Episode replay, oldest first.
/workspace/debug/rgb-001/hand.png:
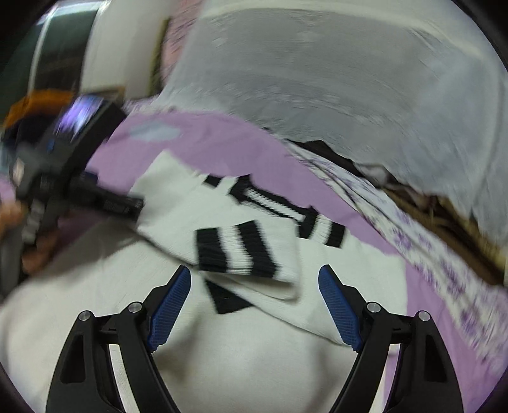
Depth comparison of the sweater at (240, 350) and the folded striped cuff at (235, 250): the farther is the folded striped cuff.
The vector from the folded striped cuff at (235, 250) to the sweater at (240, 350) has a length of 8.0cm.
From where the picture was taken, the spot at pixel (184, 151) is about 38.0cm away.
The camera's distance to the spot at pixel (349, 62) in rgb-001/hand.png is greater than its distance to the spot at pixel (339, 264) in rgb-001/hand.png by 23.1cm.
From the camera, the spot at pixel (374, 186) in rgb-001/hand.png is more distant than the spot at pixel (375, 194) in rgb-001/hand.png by 11.2cm.
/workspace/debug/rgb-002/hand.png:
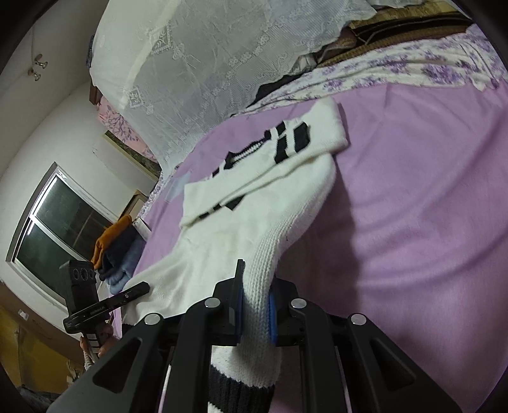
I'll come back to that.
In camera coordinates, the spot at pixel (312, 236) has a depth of 17.6cm.
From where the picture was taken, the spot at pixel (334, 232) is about 16.1cm away.
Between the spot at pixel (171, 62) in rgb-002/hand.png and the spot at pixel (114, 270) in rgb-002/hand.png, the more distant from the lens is the spot at pixel (171, 62) in rgb-002/hand.png.
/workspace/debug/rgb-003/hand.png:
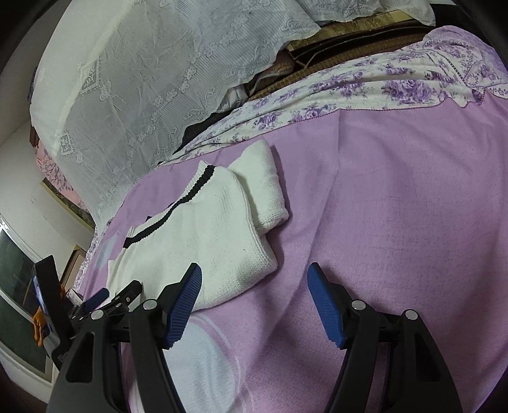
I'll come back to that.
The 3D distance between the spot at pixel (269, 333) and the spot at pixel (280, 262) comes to 5.2cm.
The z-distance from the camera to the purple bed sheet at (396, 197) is 11.4cm.
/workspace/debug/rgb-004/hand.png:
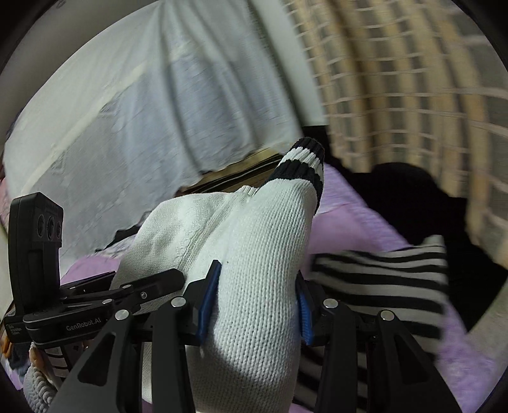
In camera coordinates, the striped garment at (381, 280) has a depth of 19.6cm.
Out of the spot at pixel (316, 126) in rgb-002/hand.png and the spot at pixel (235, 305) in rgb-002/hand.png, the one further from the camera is the spot at pixel (316, 126) in rgb-002/hand.png.
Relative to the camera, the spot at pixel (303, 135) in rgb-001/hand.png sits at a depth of 64.2cm.
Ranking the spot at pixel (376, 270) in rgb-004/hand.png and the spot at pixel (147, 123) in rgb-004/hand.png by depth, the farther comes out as the spot at pixel (147, 123) in rgb-004/hand.png.
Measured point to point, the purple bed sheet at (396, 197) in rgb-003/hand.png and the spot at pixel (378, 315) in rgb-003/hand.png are 9.1cm apart.
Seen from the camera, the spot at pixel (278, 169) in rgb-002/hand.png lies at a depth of 28.1cm.
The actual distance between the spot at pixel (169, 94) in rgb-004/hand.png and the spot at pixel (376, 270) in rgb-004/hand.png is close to 83.6cm.
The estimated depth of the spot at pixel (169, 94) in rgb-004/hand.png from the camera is 60.5cm.
